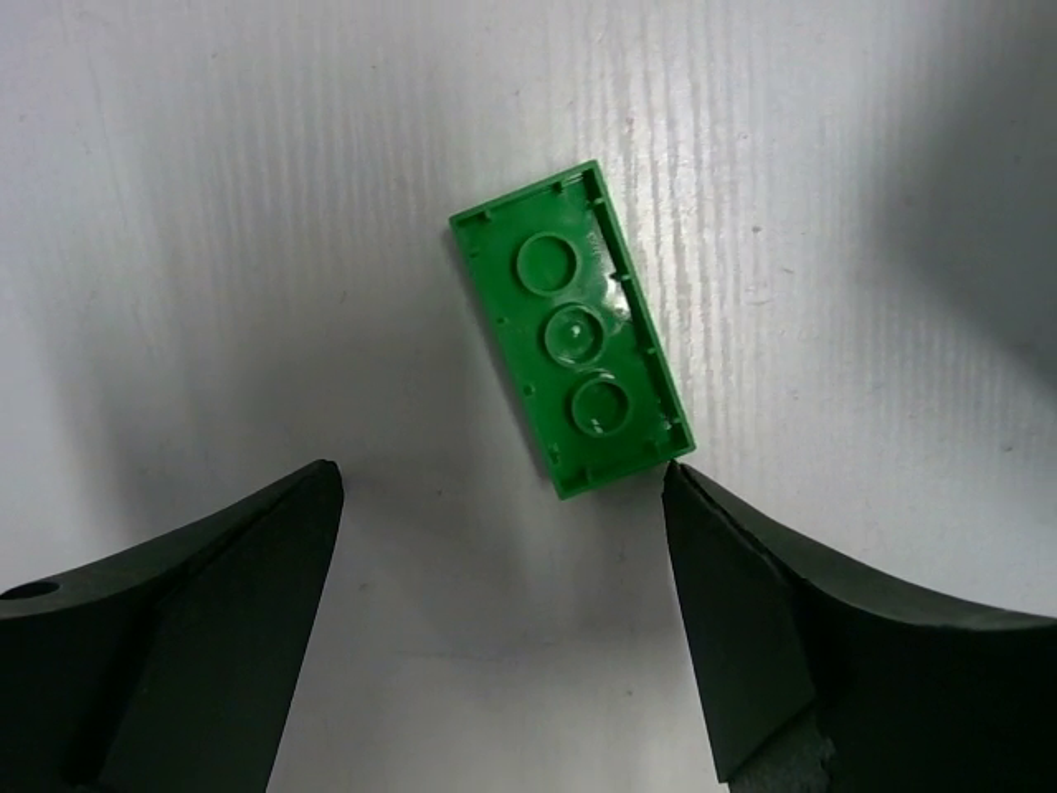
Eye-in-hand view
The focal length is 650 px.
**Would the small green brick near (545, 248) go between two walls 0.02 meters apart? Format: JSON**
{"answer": false}

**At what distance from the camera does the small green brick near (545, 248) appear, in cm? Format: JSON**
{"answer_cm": 13.4}

